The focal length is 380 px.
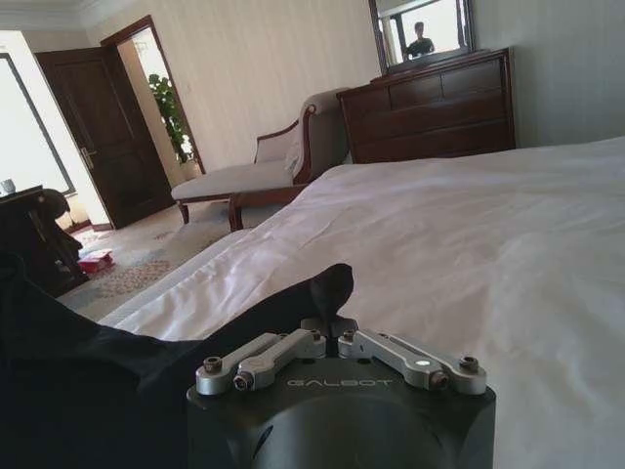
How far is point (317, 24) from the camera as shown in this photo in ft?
10.456

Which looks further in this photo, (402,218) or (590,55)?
(590,55)

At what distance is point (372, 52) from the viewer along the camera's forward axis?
120.86 inches

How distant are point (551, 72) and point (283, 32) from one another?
2.141 meters

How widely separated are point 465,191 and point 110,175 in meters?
4.596

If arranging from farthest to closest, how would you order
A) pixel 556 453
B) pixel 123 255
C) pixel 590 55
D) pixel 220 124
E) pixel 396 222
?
pixel 220 124, pixel 123 255, pixel 590 55, pixel 396 222, pixel 556 453

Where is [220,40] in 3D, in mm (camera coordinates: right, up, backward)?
(-858, 1920, -3698)

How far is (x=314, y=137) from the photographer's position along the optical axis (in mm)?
2903

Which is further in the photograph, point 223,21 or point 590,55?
point 223,21

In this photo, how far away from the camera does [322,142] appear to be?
9.878 ft

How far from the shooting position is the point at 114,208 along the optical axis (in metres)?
4.562

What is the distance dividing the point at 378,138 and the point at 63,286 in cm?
269.1

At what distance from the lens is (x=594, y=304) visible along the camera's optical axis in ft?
1.400

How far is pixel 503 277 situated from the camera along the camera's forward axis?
1.720 feet

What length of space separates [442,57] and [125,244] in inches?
130.46

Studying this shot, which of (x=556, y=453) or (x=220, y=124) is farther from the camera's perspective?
(x=220, y=124)

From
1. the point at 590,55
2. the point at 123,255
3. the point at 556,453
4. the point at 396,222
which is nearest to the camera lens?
the point at 556,453

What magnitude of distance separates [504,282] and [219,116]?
402.0 cm

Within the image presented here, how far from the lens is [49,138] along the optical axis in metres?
4.518

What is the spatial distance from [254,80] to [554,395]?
3.827 m

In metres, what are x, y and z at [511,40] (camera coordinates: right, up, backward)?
(1.395, 1.356, -2.603)

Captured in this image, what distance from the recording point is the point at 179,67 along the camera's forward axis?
407.6 centimetres

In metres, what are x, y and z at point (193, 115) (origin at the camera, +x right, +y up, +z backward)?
(-1.280, 1.363, -4.262)
